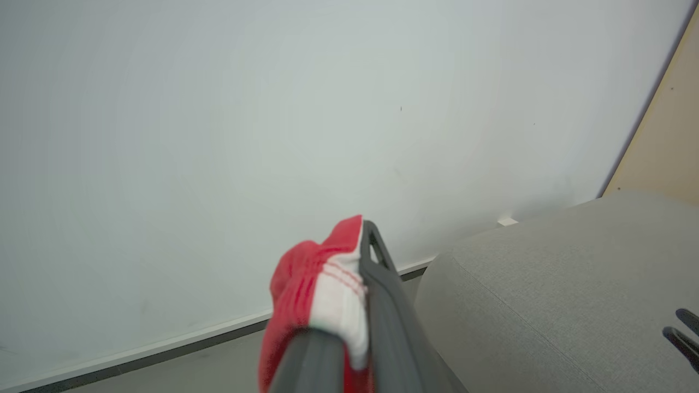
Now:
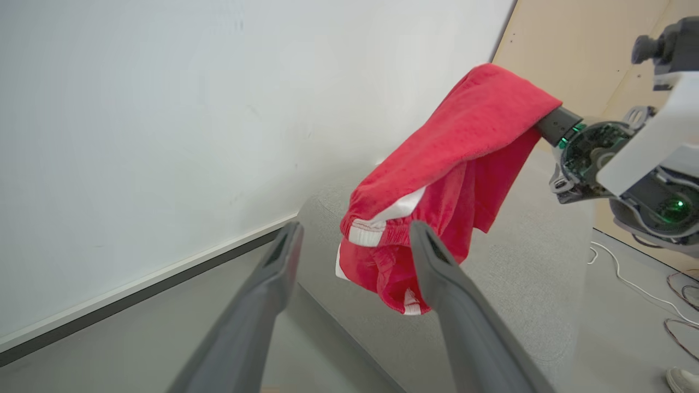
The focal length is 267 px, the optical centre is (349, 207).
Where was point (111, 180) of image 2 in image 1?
[295, 219]
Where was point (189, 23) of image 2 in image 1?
[365, 104]
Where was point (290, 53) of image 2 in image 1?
[437, 117]
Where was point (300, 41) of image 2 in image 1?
[447, 107]
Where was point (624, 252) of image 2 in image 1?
out of view
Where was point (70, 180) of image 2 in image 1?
[271, 217]
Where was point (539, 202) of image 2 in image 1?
out of view
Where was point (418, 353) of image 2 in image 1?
out of view
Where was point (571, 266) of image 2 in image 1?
out of view
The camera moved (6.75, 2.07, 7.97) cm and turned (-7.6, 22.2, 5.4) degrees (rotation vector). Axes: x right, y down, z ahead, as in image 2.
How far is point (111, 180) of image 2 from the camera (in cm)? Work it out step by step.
Match in image 1: (295, 219)
Lens distortion: too large to triangulate
Estimated depth ≈ 47.4 cm
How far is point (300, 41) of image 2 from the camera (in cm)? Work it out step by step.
Match in image 1: (447, 107)
Lens distortion: small
With the camera's turn undone = (447, 107) rotated by (7.6, -22.2, -5.4) degrees = (331, 67)
Parallax in x = 331 − 300 = 31 px
Pixels from centre = 331 − 349 = -18 px
Depth = (focal length × move right − pixels from centre × move ahead) ÷ parallax = (267 × 6.75 − (-18) × 7.97) ÷ 31 = (1802.25 − (-143.46)) ÷ 31 = 1945.71 ÷ 31 = 62.8 cm
